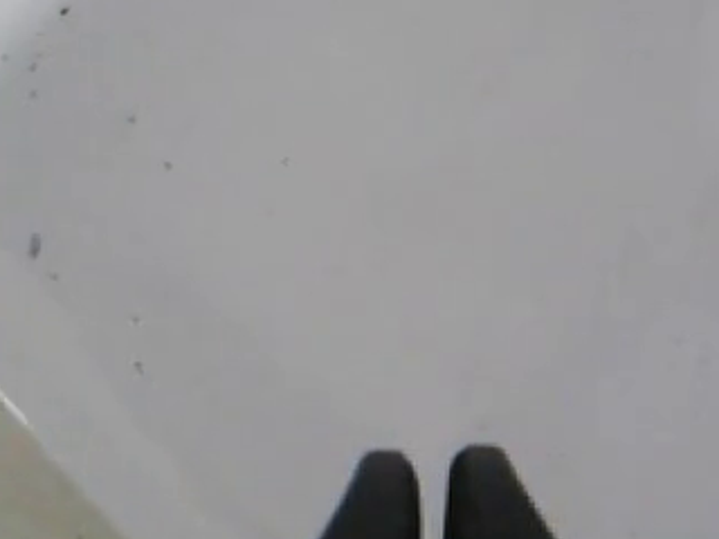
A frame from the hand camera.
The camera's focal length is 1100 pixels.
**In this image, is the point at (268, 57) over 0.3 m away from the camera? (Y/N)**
N

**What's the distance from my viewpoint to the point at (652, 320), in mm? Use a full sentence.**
From the viewpoint of this photo, the point at (652, 320) is 181 mm away.

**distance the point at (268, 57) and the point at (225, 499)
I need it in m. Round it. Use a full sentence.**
The distance of the point at (268, 57) from the point at (225, 499) is about 0.08 m.

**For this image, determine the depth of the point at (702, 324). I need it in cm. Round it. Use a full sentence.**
Looking through the camera, the point at (702, 324) is about 18 cm away.

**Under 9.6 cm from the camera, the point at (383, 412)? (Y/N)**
N

